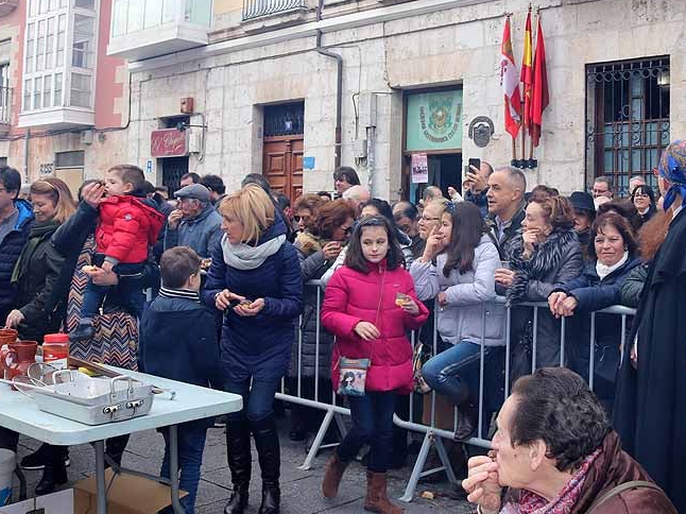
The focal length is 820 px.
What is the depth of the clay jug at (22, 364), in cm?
428.9
